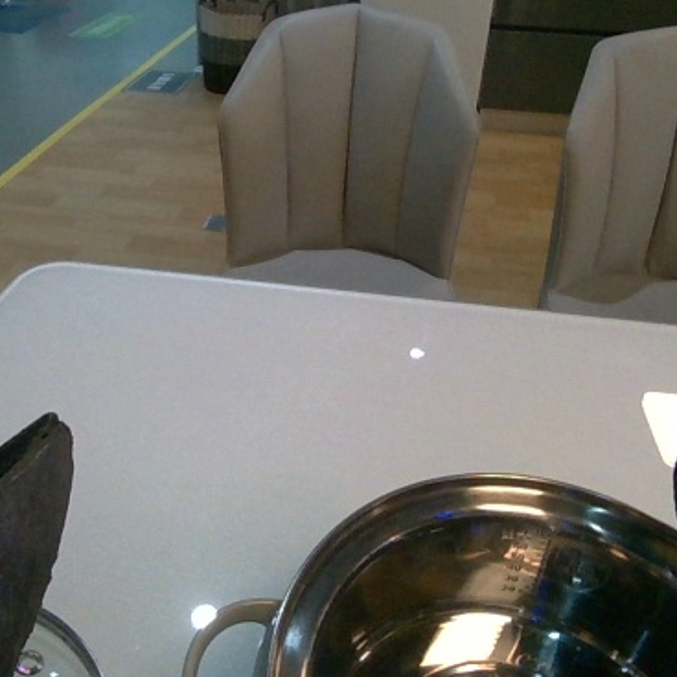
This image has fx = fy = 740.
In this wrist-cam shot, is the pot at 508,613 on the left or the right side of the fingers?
Right
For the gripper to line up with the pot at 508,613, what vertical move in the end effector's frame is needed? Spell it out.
Eleven inches down
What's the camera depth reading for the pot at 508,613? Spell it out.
Fifteen inches
